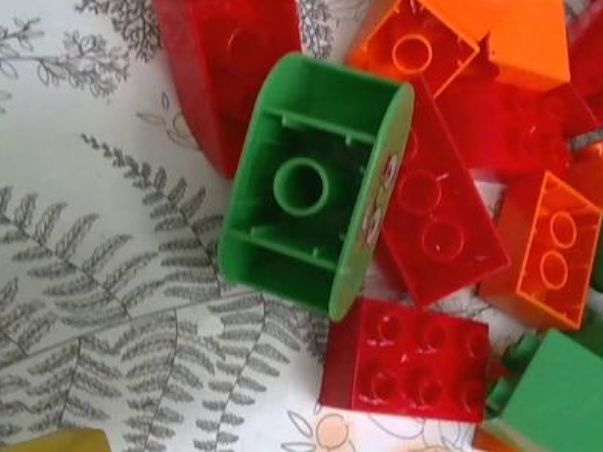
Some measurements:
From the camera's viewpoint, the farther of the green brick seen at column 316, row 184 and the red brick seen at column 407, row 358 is the red brick.
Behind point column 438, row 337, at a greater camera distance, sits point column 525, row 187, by 3.4 centimeters.
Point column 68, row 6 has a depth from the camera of 17.0 centimeters.
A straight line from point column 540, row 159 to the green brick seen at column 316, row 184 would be 10.3 centimeters long.
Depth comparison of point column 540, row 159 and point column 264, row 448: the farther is point column 540, row 159.
